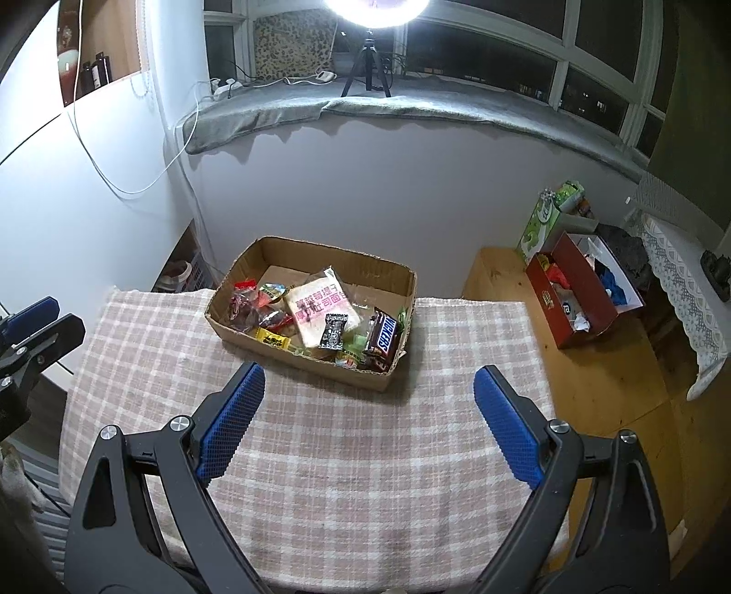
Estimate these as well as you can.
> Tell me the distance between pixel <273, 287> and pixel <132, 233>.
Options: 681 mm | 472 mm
472 mm
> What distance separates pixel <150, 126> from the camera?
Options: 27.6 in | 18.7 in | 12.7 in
18.7 in
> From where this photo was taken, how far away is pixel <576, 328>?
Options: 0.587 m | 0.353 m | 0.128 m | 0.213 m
0.587 m
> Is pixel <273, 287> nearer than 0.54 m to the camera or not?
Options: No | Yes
Yes
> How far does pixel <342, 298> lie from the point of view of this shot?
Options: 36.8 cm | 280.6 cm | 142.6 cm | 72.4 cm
36.8 cm
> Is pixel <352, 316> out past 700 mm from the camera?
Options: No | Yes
No
